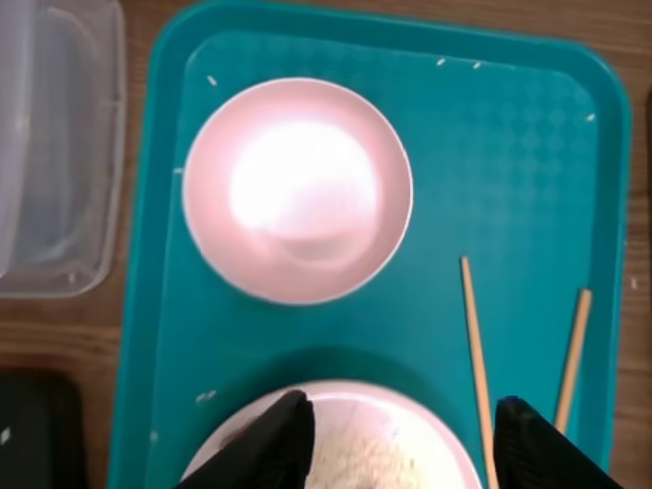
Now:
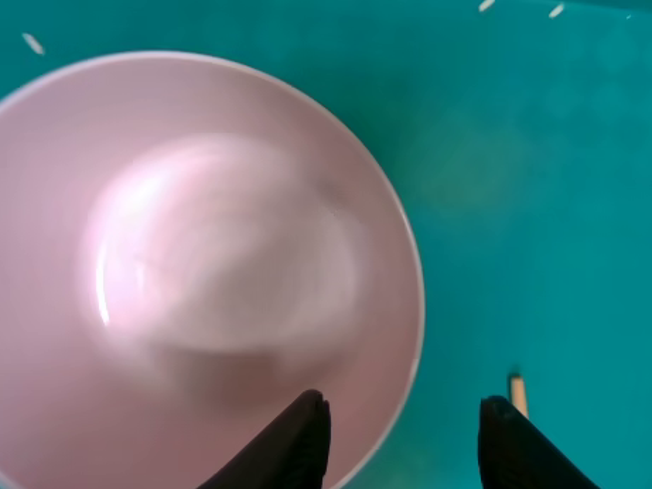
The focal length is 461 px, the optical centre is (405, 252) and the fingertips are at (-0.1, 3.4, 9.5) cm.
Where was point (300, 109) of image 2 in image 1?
[353, 103]
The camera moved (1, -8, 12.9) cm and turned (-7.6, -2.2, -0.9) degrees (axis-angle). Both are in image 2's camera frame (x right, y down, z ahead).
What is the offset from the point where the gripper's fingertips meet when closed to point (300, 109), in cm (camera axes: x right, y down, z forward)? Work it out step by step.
In image 1: (353, 103)
Lens distortion: small
Without the rotation = (353, 103) rotated by (7.6, 2.2, 0.9) degrees = (372, 32)
Parallax in y = 32 - 109 = -77 px
Pixels from centre = 32 - 252 = -220 px
Depth = (focal length × move down - pixels from centre × move ahead) / parallax = (461 × (-8) - (-220) × 12.9) / (-77) = (-3688 - (-2838)) / (-77) = -850 / (-77) = 11.0 cm
Right of the camera = (x - centre x) × depth / focal length = (300 - 405) × 11.0 / 461 = -2.5 cm
Down from the camera = (y - centre y) × depth / focal length = (109 - 252) × 11.0 / 461 = -3.4 cm
From the fingertips = (right, down, depth) - fingertips = (-2.5, -3.4, 11.0) - (-0.1, 3.4, 9.5) = (-2.4, -6.8, 1.5) cm
Between the fingers? no
